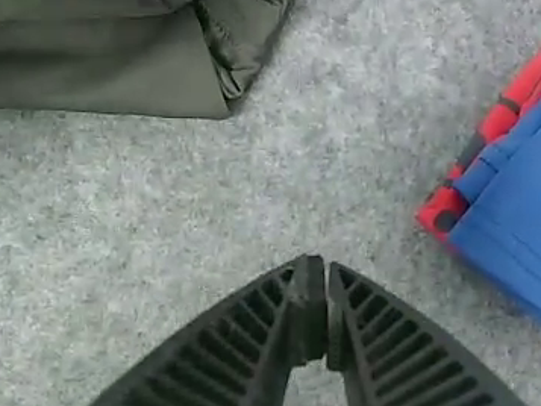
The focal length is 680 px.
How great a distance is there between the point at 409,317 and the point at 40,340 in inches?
7.81

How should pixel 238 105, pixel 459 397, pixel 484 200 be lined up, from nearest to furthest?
pixel 459 397 → pixel 484 200 → pixel 238 105

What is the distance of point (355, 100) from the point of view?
29.7 cm

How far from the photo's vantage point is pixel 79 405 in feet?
0.898

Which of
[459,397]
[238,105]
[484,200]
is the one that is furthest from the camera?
[238,105]

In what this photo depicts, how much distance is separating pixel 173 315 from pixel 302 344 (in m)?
0.163

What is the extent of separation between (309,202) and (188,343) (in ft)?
0.617

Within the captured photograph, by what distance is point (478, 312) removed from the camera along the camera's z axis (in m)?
0.295

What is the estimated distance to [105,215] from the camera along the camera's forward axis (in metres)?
0.281

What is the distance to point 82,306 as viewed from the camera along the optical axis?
0.277 meters

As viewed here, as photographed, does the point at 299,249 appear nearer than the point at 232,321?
No

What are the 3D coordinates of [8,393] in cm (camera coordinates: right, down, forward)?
(-9.4, 6.9, 27.2)

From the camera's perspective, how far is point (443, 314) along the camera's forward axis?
29.3 centimetres

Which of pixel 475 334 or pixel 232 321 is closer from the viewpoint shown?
pixel 232 321

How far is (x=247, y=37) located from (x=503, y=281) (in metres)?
0.144

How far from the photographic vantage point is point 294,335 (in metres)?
0.123

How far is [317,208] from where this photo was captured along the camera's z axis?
0.291m

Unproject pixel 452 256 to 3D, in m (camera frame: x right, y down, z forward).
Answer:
(0.080, 0.024, 0.296)

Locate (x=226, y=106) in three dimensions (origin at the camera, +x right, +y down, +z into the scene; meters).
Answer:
(-0.018, -0.040, 0.289)

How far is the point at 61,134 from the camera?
11.12 inches

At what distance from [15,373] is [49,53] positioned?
119 millimetres

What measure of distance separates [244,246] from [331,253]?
3.6 cm

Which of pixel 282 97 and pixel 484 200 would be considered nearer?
pixel 484 200
